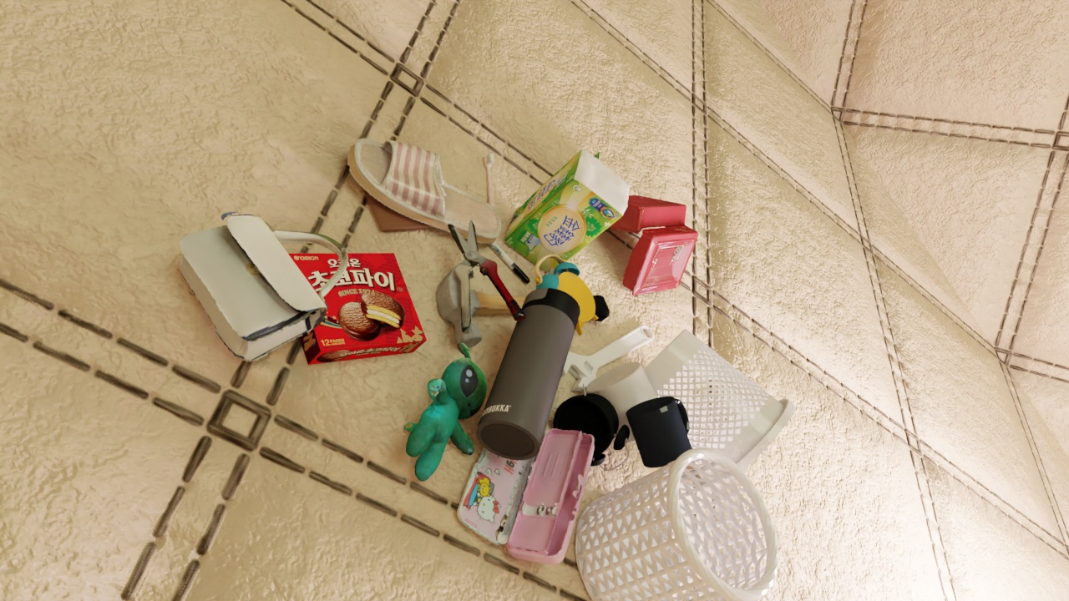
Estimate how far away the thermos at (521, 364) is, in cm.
102.7
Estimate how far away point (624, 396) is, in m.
1.094
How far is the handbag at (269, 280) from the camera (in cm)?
87.1
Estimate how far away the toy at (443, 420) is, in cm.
95.9
